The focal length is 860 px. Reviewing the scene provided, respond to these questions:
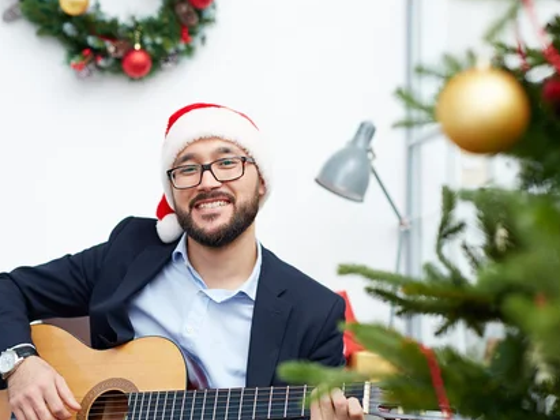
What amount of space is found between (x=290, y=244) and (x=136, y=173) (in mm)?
547

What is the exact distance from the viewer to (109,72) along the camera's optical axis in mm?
2803

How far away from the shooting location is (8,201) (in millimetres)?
2703

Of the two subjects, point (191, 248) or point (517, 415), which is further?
point (191, 248)

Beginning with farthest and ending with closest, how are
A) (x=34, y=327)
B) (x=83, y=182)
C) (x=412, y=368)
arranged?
(x=83, y=182), (x=34, y=327), (x=412, y=368)

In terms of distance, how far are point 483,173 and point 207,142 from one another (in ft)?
2.69

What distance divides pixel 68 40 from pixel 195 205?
105 cm

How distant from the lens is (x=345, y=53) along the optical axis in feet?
9.74

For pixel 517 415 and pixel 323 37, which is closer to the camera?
pixel 517 415

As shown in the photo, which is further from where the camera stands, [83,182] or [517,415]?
[83,182]

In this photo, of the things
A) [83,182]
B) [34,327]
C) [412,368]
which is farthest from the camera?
[83,182]

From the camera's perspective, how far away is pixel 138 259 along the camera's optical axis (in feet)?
6.68

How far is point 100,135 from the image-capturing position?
110 inches

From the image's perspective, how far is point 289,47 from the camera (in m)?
2.94

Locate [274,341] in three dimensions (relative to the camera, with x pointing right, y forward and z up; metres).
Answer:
(-0.01, 1.80, -0.28)

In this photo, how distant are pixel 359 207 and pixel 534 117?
2049 mm

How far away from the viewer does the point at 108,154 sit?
279 cm

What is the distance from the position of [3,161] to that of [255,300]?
4.00 ft

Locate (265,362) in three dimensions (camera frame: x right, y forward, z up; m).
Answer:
(-0.03, 1.77, -0.31)

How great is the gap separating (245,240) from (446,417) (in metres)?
0.92

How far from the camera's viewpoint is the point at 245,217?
1.98m

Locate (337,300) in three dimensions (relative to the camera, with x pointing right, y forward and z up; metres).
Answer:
(0.13, 1.93, -0.20)

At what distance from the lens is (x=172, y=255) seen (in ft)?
6.76
